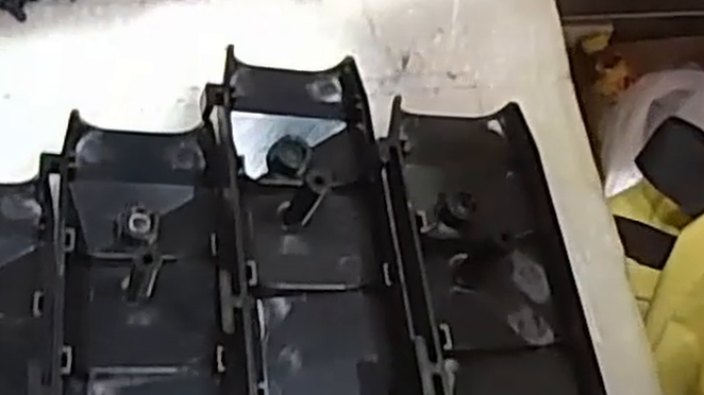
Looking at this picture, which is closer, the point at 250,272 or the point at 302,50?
the point at 250,272

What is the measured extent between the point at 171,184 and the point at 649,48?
3.483 ft

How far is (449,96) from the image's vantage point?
0.31 metres

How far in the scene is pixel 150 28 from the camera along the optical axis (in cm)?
31.6

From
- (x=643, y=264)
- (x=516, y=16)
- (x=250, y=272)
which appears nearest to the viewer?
(x=250, y=272)

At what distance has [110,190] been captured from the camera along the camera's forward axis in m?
0.27

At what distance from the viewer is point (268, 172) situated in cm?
28.7

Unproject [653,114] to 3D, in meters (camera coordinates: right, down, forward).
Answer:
(0.367, -0.102, 1.065)

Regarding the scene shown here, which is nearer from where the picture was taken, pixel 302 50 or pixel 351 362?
pixel 351 362

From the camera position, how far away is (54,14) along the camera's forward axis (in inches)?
12.33

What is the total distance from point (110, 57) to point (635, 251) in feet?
0.78

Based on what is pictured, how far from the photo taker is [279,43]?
31.9 centimetres

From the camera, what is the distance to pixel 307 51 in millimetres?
319

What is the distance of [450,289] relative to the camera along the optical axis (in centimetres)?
27.7

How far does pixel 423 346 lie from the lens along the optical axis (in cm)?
24.4

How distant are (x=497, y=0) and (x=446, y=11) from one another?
0.87 inches

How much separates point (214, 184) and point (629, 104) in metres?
0.85

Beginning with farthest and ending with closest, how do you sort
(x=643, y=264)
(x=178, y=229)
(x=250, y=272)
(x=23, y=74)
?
(x=643, y=264) > (x=23, y=74) > (x=178, y=229) > (x=250, y=272)

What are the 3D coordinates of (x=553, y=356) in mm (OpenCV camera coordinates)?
(62, 49, 265)

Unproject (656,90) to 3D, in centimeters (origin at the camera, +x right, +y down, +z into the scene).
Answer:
(35.9, -12.6, 103.1)

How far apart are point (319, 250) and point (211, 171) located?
46mm

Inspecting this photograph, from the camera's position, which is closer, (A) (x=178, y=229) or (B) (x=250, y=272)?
(B) (x=250, y=272)

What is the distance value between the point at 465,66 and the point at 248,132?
0.287ft
